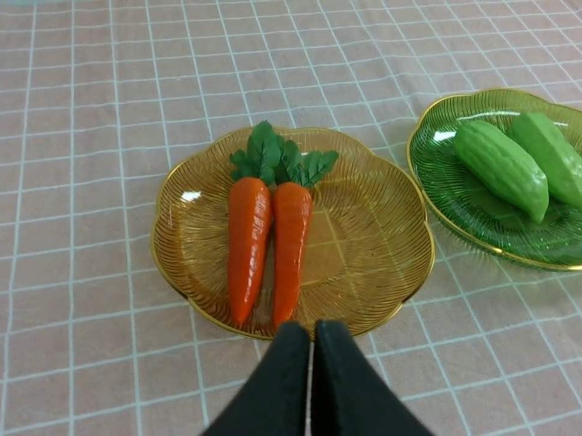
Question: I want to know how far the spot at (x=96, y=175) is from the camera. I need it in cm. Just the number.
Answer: 55.9

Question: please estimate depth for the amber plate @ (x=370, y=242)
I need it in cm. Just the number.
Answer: 52.3

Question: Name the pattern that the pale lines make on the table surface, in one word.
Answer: Grid

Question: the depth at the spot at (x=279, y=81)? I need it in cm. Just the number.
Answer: 67.4

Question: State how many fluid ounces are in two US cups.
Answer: Two US cups hold 16 US fluid ounces.

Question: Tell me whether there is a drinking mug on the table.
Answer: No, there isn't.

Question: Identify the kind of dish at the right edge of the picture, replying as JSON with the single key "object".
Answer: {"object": "green plate"}

